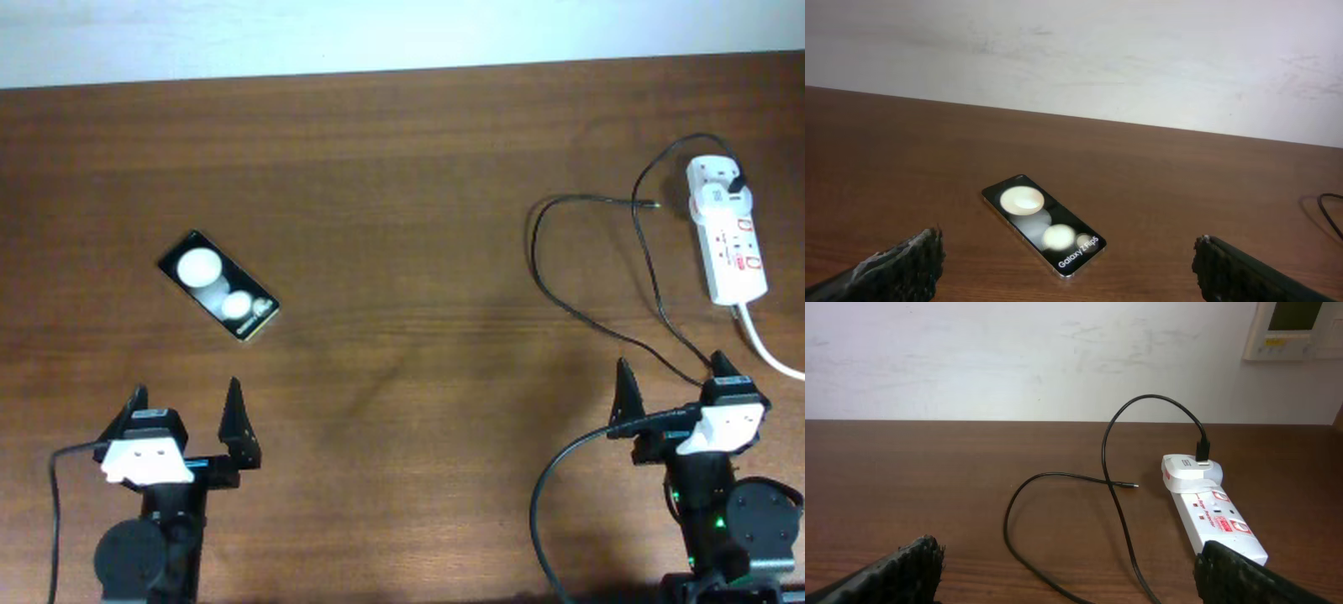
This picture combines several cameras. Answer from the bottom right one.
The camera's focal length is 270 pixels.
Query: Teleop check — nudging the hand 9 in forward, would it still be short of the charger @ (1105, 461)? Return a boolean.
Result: true
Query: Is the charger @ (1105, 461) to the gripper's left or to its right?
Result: right
